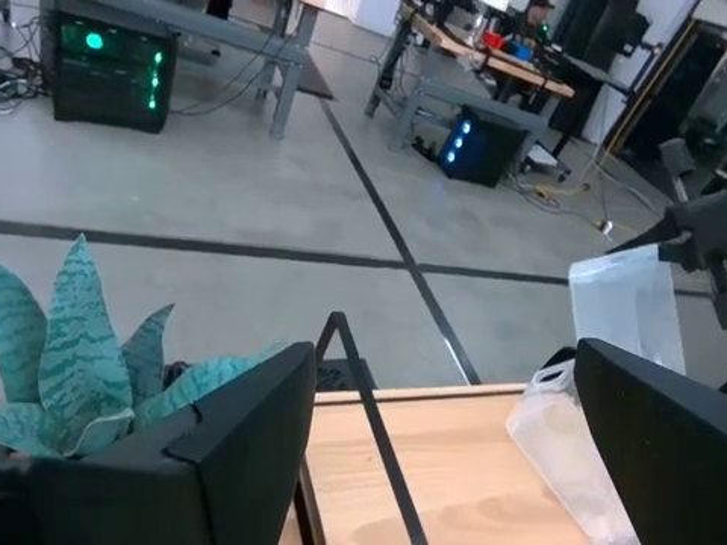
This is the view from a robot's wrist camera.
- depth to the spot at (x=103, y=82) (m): 2.37
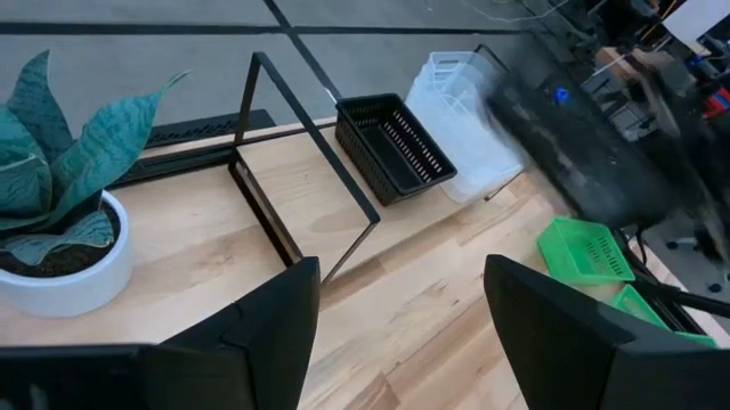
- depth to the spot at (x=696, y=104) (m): 0.29
